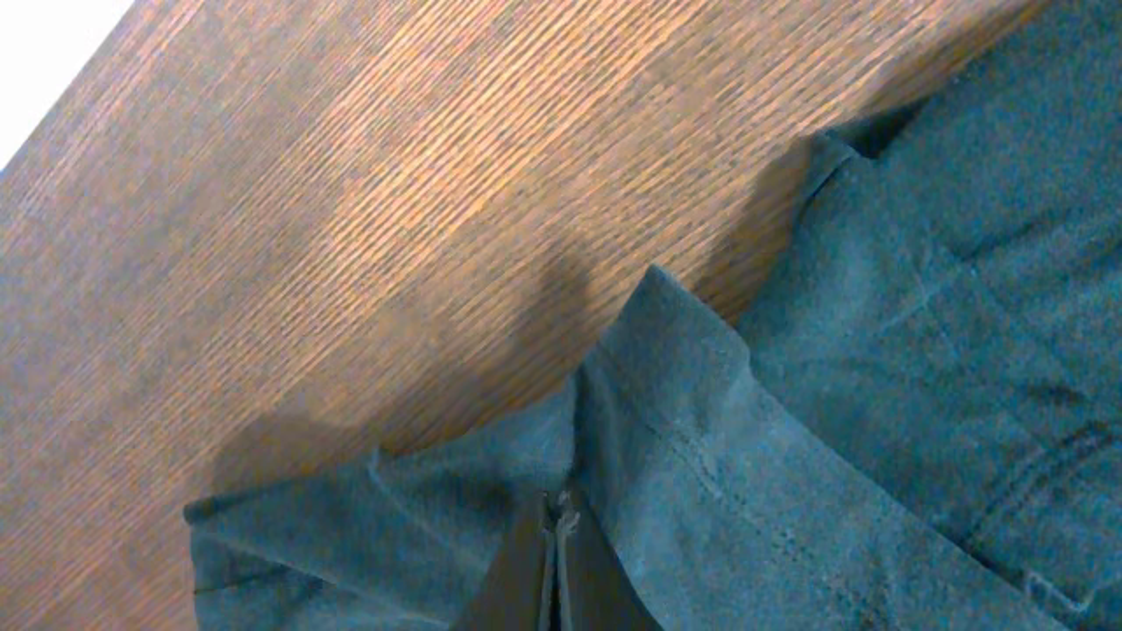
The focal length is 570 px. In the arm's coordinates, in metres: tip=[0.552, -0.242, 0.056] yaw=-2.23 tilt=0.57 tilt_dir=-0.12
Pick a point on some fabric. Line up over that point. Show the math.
Fabric: at (851, 475)
Going straight down, the gripper lands at: (627, 450)
Error right in the image: about 0.054 m
Error up in the image: about -0.003 m
Image right, in the arm's axes = (cos(yaw), sin(yaw)) = (cos(-2.23), sin(-2.23)) = (-0.612, -0.790)
Image up, in the arm's axes = (-sin(yaw), cos(yaw)) = (0.790, -0.612)
Move = error right * image right + error up * image up = 0.054 * (-0.612, -0.790) + (-0.003) * (0.790, -0.612) = (-0.035, -0.041) m
New position = tip + move = (0.552, -0.242) + (-0.035, -0.041) = (0.517, -0.283) m
Length of the move = sqrt((-0.035)^2 + (-0.041)^2) = 0.054 m
Lined up before moving (within 0.02 m)? 0.054 >= 0.02, so no
